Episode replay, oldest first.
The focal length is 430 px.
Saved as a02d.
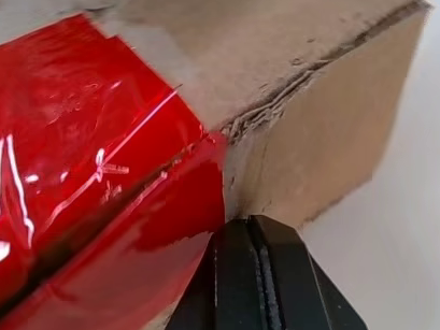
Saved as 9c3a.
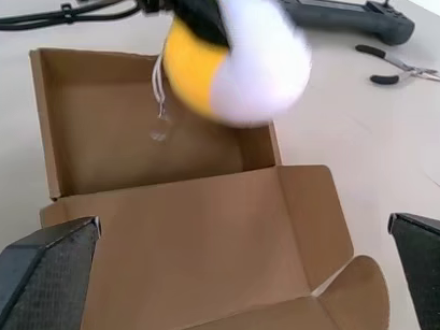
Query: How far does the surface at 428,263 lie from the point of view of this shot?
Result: approximately 83 millimetres
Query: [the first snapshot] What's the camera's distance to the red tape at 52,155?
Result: approximately 75 millimetres
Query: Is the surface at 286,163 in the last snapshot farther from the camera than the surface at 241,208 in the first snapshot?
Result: yes
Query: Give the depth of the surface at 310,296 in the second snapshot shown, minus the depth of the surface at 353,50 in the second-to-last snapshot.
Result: 184 millimetres
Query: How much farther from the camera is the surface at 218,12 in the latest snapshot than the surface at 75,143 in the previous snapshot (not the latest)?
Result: 145 millimetres
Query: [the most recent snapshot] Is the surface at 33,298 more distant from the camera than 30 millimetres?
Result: yes
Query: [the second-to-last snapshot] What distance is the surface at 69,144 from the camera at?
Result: approximately 76 millimetres
